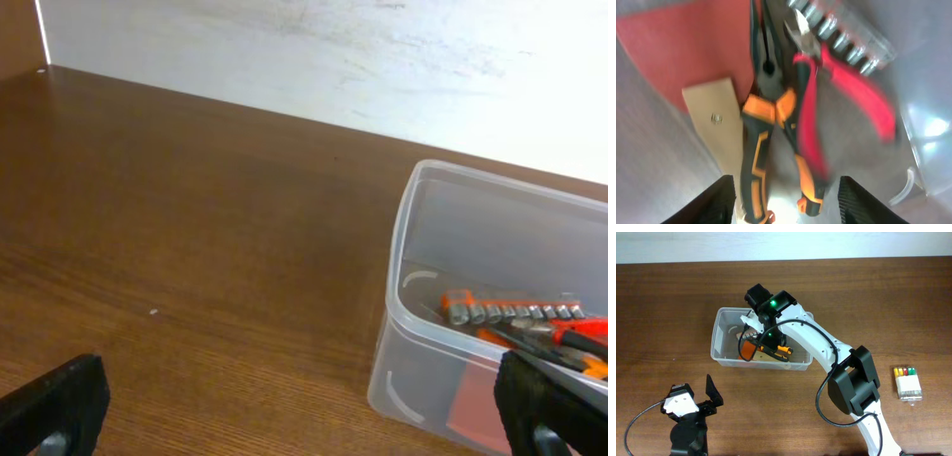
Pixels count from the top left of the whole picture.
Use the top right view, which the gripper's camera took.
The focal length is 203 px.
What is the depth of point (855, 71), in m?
0.14
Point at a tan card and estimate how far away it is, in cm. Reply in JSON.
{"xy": [720, 118], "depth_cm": 13.9}
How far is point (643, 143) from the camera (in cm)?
16.7
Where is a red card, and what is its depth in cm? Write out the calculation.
Pixel: (680, 56)
Edges: (638, 67), (749, 44)
Size in the image = √((749 - 638)² + (67 - 44)²) = 113 px
Physical size ≈ 7.9 cm
Depth = focal length · physical size / size in the image = 203 · 7.9 / 113 = 14.2 cm
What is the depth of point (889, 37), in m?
0.14
